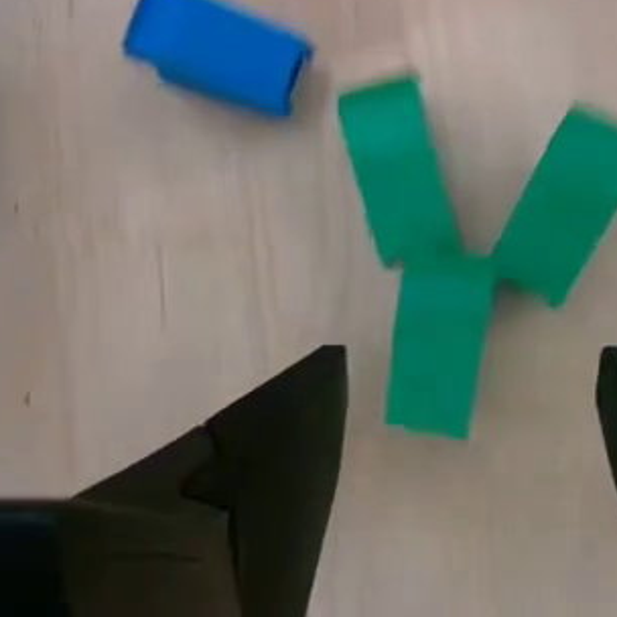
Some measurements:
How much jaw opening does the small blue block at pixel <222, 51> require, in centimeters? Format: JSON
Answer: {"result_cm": 2.0}
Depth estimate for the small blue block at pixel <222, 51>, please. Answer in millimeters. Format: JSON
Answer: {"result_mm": 143}
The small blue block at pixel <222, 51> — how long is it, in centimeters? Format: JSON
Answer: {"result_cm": 3.9}
